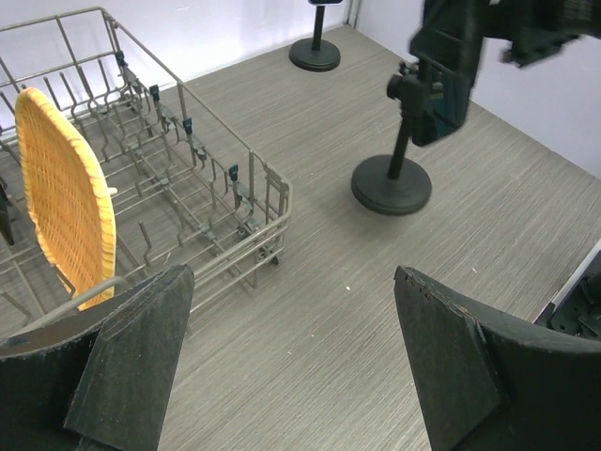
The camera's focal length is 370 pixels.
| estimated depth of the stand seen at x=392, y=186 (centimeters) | 50.5 |
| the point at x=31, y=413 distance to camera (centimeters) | 5.9 |
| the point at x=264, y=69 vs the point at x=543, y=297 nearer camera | point at x=543, y=297 |
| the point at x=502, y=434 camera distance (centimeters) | 7.5 |
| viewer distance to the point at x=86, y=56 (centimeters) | 58.0 |
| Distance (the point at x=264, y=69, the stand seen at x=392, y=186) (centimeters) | 42.2 |
